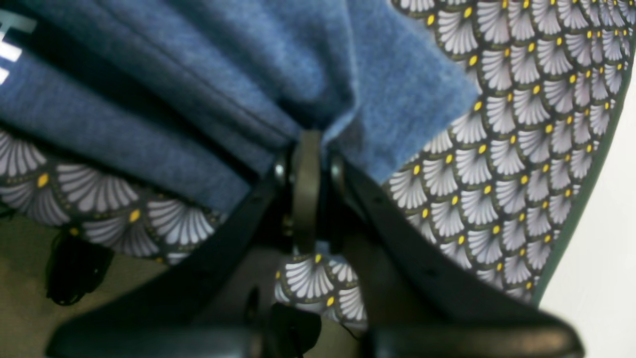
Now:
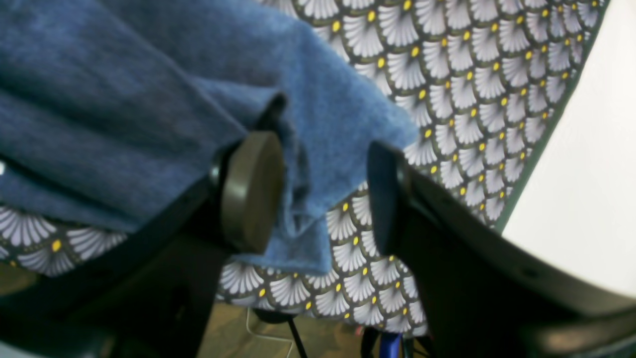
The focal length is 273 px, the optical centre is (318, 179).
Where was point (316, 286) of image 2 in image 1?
[341, 278]
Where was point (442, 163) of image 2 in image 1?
[492, 145]
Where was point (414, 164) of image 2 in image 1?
[459, 142]
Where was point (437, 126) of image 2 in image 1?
[486, 101]
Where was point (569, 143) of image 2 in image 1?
[634, 143]
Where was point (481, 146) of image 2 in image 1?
[536, 131]
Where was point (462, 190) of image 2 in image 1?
[515, 181]
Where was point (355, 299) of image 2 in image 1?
hidden
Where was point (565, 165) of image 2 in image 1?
[631, 168]
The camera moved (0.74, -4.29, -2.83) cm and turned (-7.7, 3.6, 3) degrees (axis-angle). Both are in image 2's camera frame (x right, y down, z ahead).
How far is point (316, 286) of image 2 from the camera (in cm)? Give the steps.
Same point in image 1: (341, 278)
Lens distortion: small
With the camera's turn undone = (341, 278) rotated by (7.7, -3.6, -3) degrees = (327, 237)
Disparity in y = 237 − 286 = -49 px
Pixels from centre = 237 − 179 = 58 px
Depth = (focal length × move down − pixels from centre × move ahead) ÷ disparity = (273 × (-4.29) − 58 × (-2.83)) ÷ (-49) = (-1171.17 − (-164.14)) ÷ (-49) = -1007.03 ÷ (-49) = 20.6 cm
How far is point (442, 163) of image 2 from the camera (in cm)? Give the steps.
Same point in image 1: (492, 145)
Lens distortion: small
With the camera's turn undone = (492, 145) rotated by (7.7, -3.6, -3) degrees = (470, 100)
Disparity in y = 100 − 163 = -63 px
Pixels from centre = 100 − 179 = -79 px
Depth = (focal length × move down − pixels from centre × move ahead) ÷ disparity = (273 × (-4.29) − (-79) × (-2.83)) ÷ (-63) = (-1171.17 − 223.57) ÷ (-63) = -1394.74 ÷ (-63) = 22.1 cm
